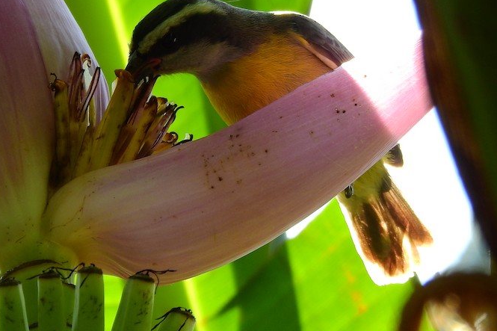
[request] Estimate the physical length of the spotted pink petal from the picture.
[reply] About 0.108 meters.
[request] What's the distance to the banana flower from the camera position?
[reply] I'd say 0.366 meters.
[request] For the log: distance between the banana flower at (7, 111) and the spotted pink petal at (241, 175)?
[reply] Approximately 0.068 meters.
